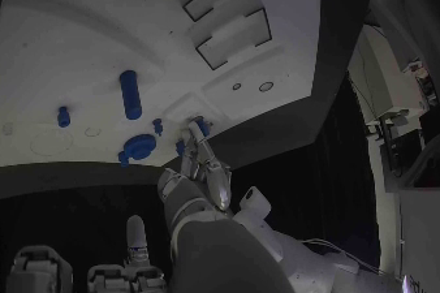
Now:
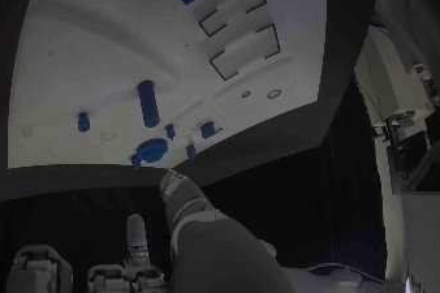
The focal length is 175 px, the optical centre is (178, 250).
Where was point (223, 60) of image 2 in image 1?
[210, 48]
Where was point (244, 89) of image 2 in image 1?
[234, 81]
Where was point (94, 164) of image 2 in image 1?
[80, 162]
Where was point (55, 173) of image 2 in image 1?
[40, 172]
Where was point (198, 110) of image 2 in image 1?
[186, 103]
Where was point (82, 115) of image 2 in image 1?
[62, 109]
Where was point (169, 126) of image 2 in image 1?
[157, 121]
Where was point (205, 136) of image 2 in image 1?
[194, 131]
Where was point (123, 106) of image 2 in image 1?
[105, 99]
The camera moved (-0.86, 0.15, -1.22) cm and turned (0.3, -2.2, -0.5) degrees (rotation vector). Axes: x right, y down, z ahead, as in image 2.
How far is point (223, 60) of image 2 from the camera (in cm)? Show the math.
Same point in image 1: (210, 48)
Lens distortion: too large to triangulate
Estimated depth ≈ 13.0 cm
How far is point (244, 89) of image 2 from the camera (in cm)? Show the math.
Same point in image 1: (234, 81)
Lens distortion: too large to triangulate
Estimated depth ≈ 19.1 cm
